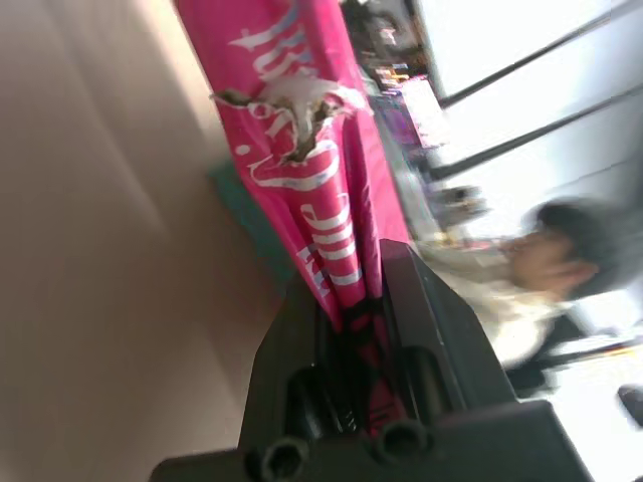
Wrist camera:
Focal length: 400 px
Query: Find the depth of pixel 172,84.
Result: Approximately 16.0 centimeters
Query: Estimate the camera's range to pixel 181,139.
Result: Approximately 15.9 centimeters
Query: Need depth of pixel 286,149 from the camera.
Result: Approximately 6.1 centimeters
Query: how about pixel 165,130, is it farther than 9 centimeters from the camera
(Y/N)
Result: Y
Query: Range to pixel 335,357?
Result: Approximately 6.7 centimeters
